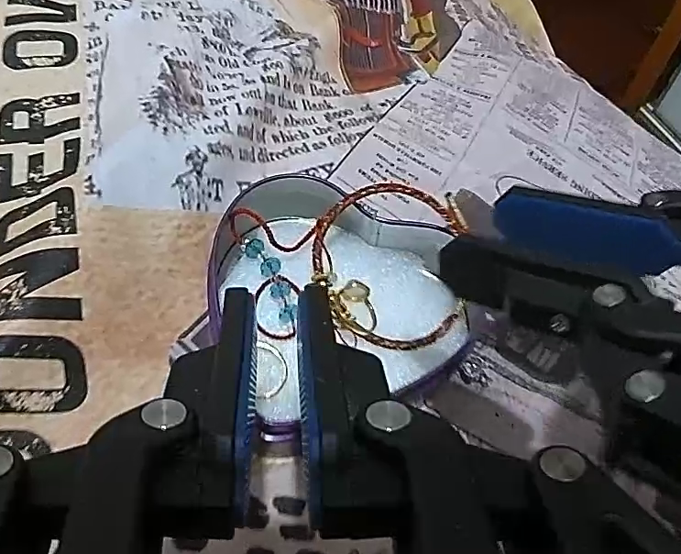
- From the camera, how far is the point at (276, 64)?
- Roughly 279 mm.
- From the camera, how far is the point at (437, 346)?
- Roughly 192 mm.
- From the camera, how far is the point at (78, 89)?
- Roughly 240 mm.
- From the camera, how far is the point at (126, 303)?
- Roughly 197 mm.
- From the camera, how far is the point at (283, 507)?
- Roughly 178 mm.
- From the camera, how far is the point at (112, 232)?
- Roughly 200 mm.
